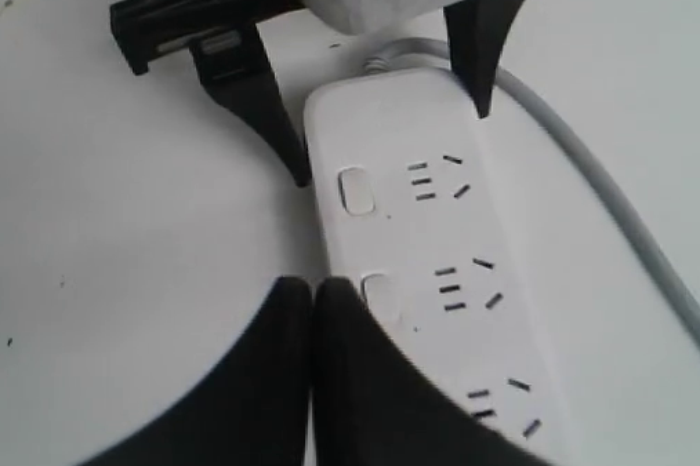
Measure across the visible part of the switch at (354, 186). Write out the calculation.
Physical size: about 1.8 cm
Endpoints: (350, 169), (361, 215)
Apparent size = sqrt((361 - 350)^2 + (215 - 169)^2) = 47 px
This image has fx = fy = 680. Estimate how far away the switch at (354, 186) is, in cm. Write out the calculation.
Depth = focal length * physical size / apparent size = 680 * 1.8 / 47 = 26.0 cm
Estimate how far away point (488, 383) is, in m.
0.232
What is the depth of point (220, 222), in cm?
28.7
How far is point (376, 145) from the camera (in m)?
0.265
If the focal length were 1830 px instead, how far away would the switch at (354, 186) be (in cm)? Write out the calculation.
Depth = focal length * physical size / apparent size = 1830 * 1.8 / 47 = 70.1 cm
